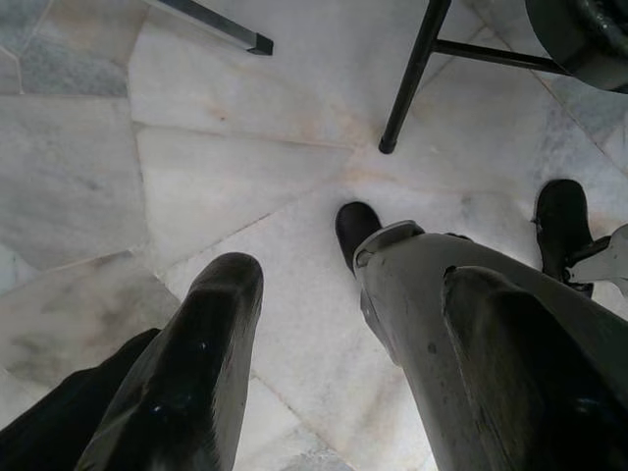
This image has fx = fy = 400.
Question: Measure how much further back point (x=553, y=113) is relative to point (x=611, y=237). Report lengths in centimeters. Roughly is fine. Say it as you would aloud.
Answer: eleven centimetres

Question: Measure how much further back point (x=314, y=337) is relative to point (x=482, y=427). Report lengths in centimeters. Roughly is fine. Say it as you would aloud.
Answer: fifty-seven centimetres

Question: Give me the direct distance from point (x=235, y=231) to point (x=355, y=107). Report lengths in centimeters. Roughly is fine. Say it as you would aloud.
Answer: twenty-seven centimetres

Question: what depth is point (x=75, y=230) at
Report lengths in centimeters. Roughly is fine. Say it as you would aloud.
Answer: sixty-four centimetres

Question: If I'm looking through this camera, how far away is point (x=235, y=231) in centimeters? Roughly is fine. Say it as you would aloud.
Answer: sixty-four centimetres

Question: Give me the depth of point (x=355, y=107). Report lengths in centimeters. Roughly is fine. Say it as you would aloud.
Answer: sixty-one centimetres

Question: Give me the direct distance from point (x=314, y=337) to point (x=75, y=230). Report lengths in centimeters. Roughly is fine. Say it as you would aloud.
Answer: forty-three centimetres

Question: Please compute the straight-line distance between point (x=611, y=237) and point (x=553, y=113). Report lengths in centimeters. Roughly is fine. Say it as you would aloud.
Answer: twenty-two centimetres

